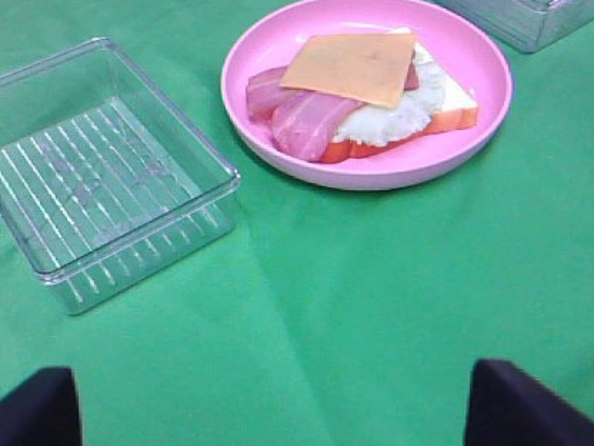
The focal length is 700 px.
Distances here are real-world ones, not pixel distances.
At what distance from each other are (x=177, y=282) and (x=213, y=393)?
81 mm

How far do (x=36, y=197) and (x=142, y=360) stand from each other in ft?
0.521

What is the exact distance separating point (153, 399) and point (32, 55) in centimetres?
35.1

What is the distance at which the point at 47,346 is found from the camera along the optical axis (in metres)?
0.409

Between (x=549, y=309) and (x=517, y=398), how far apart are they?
1.123ft

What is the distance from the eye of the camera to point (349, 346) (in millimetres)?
407

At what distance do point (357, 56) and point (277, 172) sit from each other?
109 mm

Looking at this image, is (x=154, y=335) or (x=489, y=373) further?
(x=154, y=335)

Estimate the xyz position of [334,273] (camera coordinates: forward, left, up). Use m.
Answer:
(0.441, -0.024, -0.032)

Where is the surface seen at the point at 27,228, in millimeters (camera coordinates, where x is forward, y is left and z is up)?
(468, 181, -3)

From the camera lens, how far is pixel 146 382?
39.3 centimetres

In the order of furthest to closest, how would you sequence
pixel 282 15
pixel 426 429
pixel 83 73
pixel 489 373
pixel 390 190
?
pixel 282 15, pixel 83 73, pixel 390 190, pixel 426 429, pixel 489 373

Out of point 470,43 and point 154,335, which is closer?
point 154,335

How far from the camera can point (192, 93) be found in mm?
558

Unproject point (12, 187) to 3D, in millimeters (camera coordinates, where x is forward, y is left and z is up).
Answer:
(494, 202, 25)

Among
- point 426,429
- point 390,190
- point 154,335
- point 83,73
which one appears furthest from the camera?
point 83,73

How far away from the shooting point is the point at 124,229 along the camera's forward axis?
0.466m

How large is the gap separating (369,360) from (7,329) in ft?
0.705

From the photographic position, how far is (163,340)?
411 mm

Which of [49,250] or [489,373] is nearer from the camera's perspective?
[489,373]

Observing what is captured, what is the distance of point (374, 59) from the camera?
1.715 feet

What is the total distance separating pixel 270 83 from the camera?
0.520m

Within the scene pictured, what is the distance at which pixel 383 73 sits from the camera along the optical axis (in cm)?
51.1
